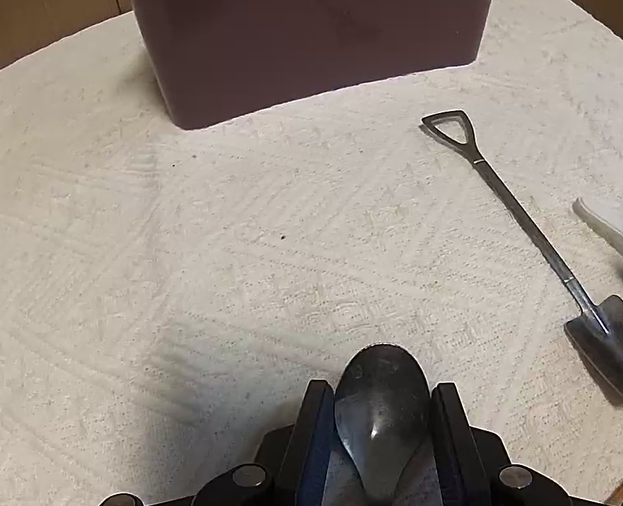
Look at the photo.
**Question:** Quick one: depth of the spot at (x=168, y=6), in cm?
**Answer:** It's 14.9 centimeters away.

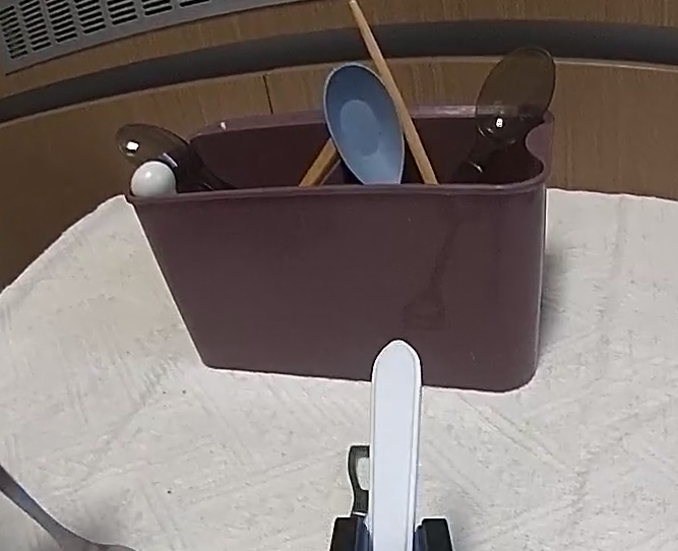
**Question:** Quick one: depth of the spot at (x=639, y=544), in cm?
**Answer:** It's 19.6 centimeters away.

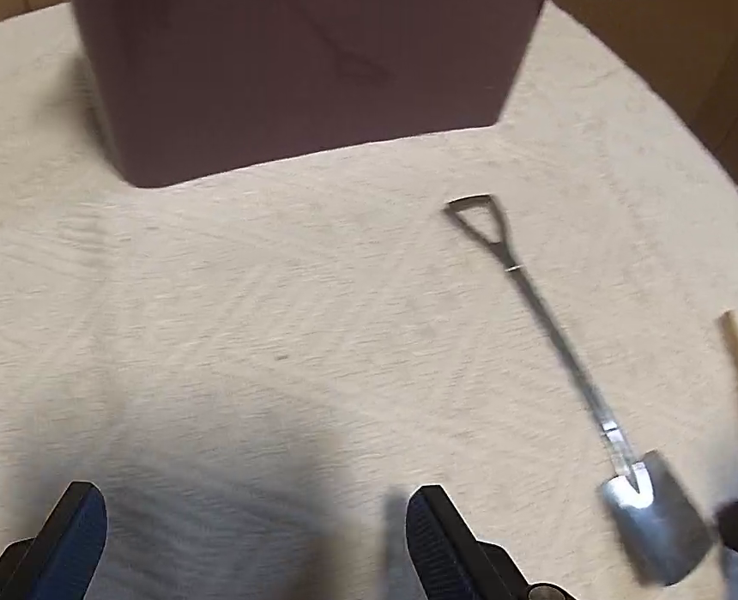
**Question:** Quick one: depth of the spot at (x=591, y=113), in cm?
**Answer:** It's 26.7 centimeters away.

